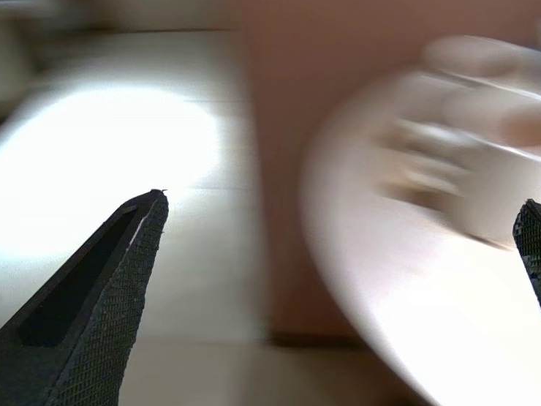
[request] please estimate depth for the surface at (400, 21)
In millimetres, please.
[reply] 662
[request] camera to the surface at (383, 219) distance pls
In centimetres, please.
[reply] 42.6
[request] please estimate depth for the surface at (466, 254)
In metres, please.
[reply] 0.390
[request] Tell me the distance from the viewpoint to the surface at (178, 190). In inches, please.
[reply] 65.0
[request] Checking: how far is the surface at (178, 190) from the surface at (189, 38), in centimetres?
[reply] 133.2
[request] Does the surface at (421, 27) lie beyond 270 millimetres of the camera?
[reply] yep
